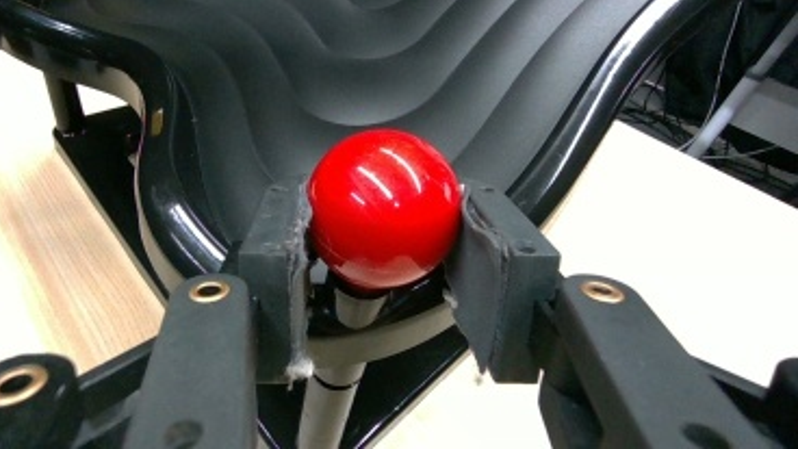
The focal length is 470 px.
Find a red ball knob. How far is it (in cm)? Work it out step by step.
Location: (384, 187)
Endpoints: (383, 131), (383, 289)
Apparent span = 289 − 131 = 158 px
True span ≈ 2.9 cm
Depth = focal length × true span / apparent span = 470 × 2.9 / 158 = 8.6 cm
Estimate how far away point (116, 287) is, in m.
0.239
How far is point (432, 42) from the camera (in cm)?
16.4
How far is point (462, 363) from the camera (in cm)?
23.4
